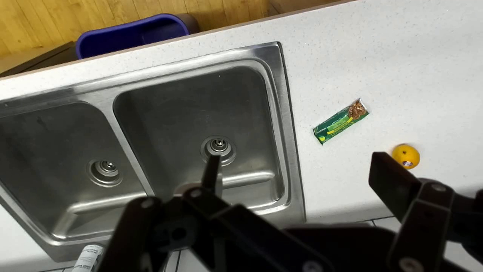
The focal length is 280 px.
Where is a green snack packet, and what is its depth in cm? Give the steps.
Position in the image: (341, 122)
Edges: (316, 137), (364, 106)
Size in pixels = √((364 - 316)² + (137 - 106)²) = 57 px
Physical size ≈ 13.0 cm
Distance = focal length × physical size / size in pixels = 280 × 13.0 / 57 = 63.9 cm
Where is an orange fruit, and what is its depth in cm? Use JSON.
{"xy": [406, 156], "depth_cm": 68.8}
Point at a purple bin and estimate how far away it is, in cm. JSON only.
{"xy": [150, 35], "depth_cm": 91.4}
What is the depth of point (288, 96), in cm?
62.3
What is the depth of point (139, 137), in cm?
73.7
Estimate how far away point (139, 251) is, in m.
0.083
